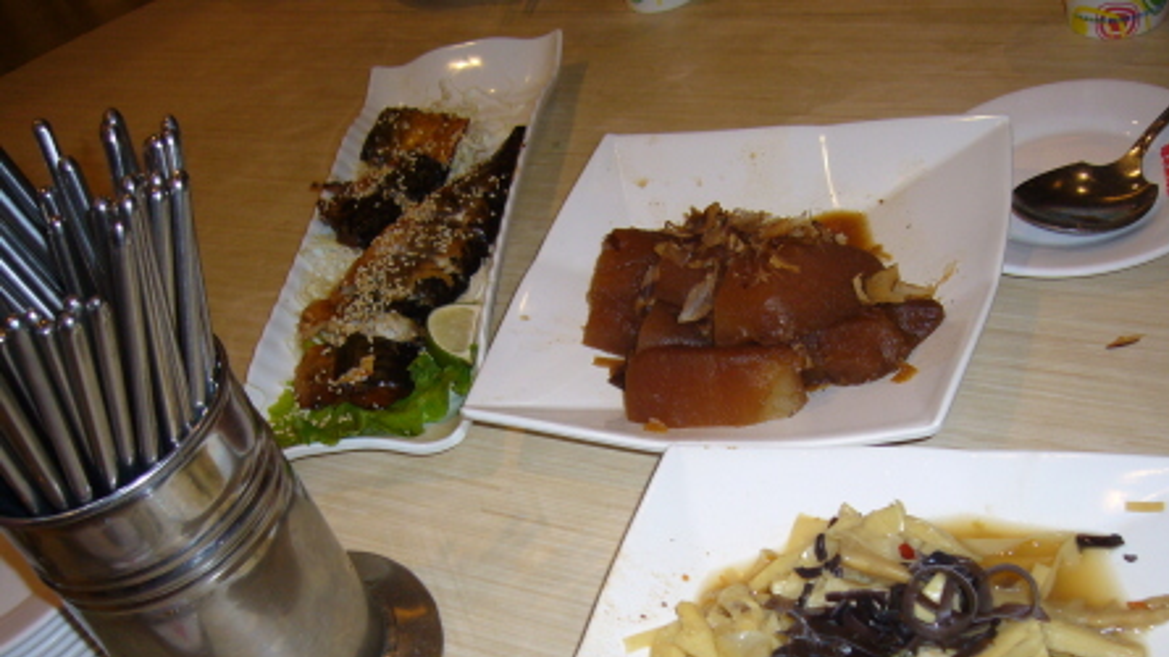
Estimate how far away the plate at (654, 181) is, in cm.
65.2
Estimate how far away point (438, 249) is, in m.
0.732
